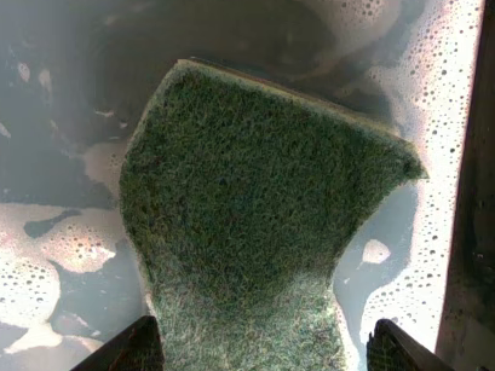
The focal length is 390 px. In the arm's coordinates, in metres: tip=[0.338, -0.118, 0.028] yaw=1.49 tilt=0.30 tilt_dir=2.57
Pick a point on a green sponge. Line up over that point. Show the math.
Green sponge: at (260, 170)
Where the gripper would land: (256, 317)
Error right in the picture ~ 0.001 m
Error up in the picture ~ 0.039 m
Picture right, in the arm's axes = (cos(yaw), sin(yaw)) = (cos(1.49), sin(1.49)) = (0.081, 0.997)
Picture up, in the arm's axes = (-sin(yaw), cos(yaw)) = (-0.997, 0.081)
Move = error right * picture right + error up * picture up = 0.001 * (0.081, 0.997) + 0.039 * (-0.997, 0.081) = (-0.039, 0.004) m
New position = tip + move = (0.338, -0.118) + (-0.039, 0.004) = (0.299, -0.114) m
Distance to move = sqrt((-0.039)**2 + 0.004**2) = 0.039 m
Lined up before the move (within 0.02 m)? 0.039 >= 0.02, so no
